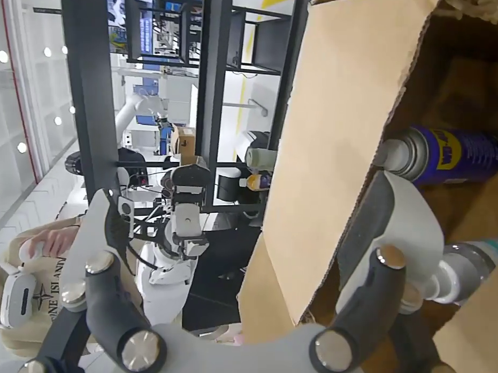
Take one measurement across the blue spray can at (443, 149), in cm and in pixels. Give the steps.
Real size ~ 4.2 cm
Edge pixels: (441, 183), (445, 129)
Size in pixels = sqrt((445 - 441)**2 + (183 - 129)**2) = 54 px
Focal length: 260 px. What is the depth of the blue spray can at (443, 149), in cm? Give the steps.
Depth = focal length * real size / size in pixels = 260 * 4.2 / 54 = 20.2 cm
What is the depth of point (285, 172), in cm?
24.2
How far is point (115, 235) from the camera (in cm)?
9.4
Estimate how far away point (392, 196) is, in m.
0.083
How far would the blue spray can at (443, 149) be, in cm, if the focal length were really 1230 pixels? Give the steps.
Depth = focal length * real size / size in pixels = 1230 * 4.2 / 54 = 95.7 cm
